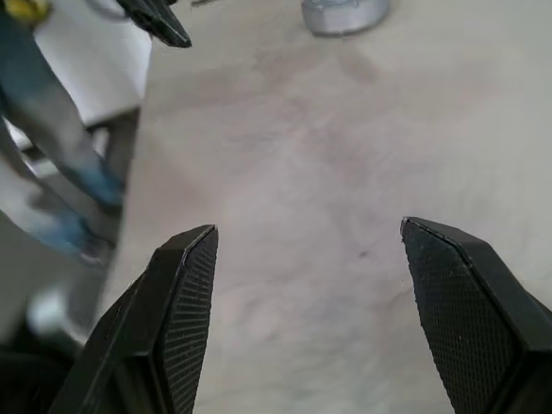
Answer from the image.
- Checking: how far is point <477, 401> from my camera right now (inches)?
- Looks like 2.6 inches.
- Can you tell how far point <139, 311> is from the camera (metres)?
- 0.065 metres or so.
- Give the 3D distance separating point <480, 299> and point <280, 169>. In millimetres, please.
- approx 232 millimetres
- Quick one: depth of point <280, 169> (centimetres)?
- Around 29.0 centimetres.
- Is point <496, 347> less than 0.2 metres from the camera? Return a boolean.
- True
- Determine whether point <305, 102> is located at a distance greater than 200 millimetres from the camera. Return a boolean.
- True
